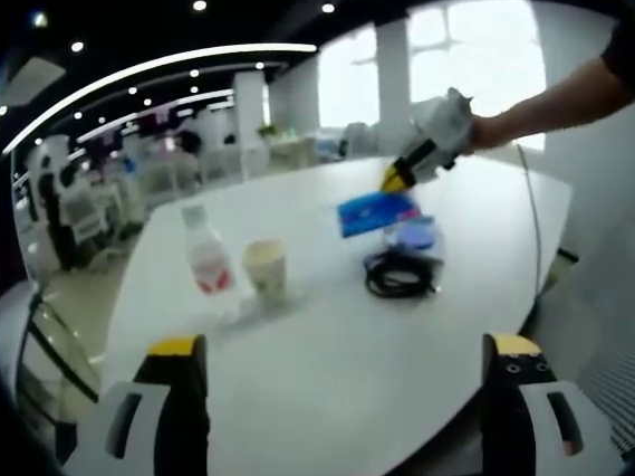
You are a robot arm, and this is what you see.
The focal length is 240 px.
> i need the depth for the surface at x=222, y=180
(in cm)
Estimated at 219.4 cm.
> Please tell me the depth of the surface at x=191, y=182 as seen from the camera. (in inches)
Estimated at 86.6 in.
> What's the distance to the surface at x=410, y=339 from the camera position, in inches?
I'd say 10.4 in.
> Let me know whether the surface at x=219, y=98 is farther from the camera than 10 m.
nope
